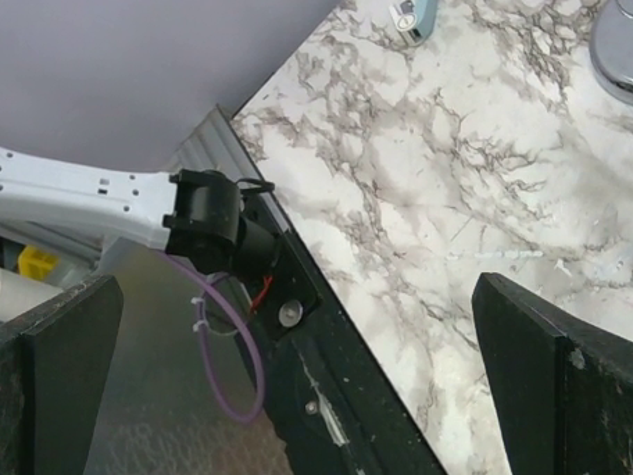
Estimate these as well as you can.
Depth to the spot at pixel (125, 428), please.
0.735 m

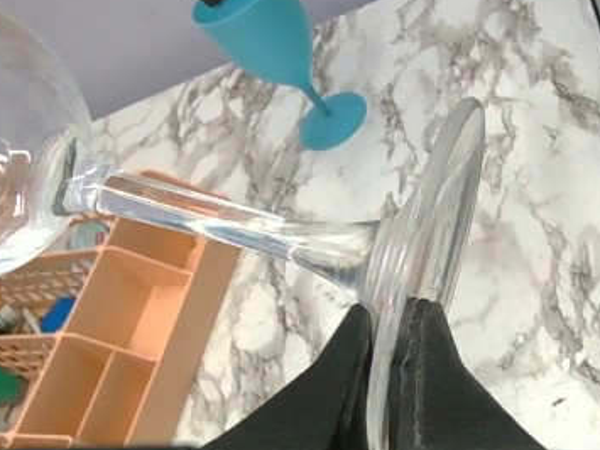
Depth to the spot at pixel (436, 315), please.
0.131 m

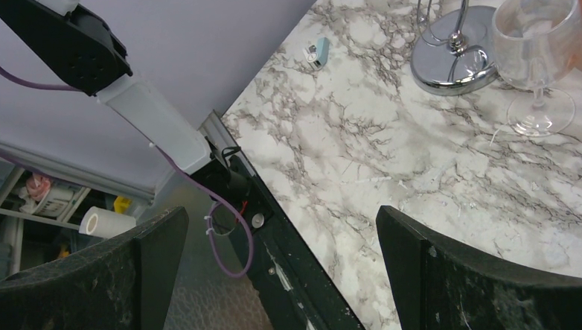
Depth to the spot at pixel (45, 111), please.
0.669 m

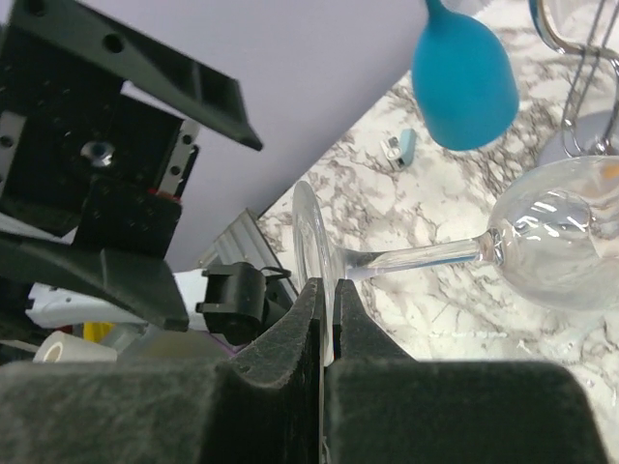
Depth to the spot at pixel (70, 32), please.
0.193 m

